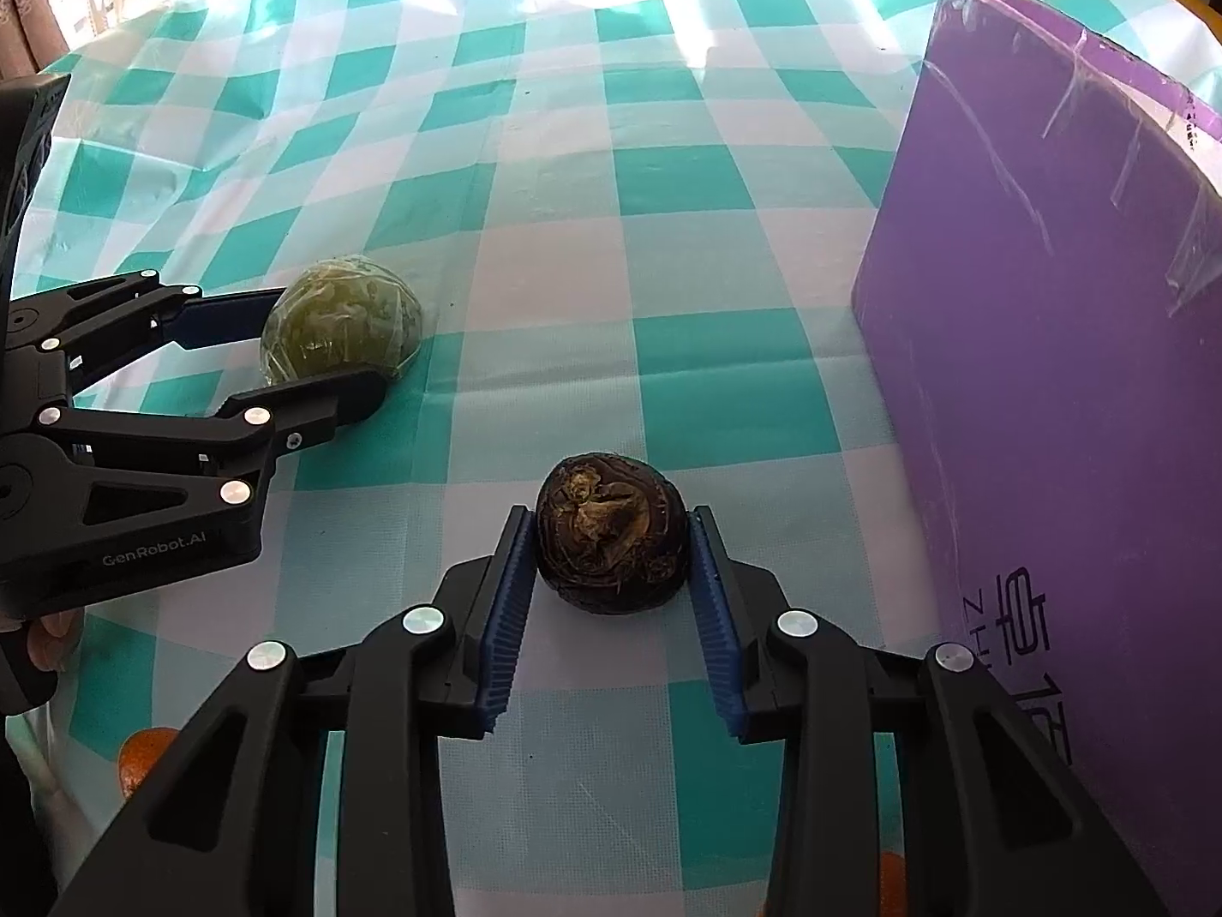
[request] If a waterline drawn on the image rose steadily from its bottom edge, which of the dark brown wrinkled fruit at (612, 532) or the green fruit at (342, 331) would it reach last?
[reply] The green fruit
[request] If the arm on the image's right takes whichever of the two is further right, which does it take, the green fruit at (342, 331) or the dark brown wrinkled fruit at (612, 532)?
[reply] The dark brown wrinkled fruit
[request] If the image were displayed upside down on a monitor, which of the dark brown wrinkled fruit at (612, 532) or the green fruit at (342, 331) would a viewer see further down the screen?
[reply] The green fruit
[request] If someone behind the camera can't find the green fruit at (342, 331), should I say check to the right or left of the dark brown wrinkled fruit at (612, 532)?
[reply] Left
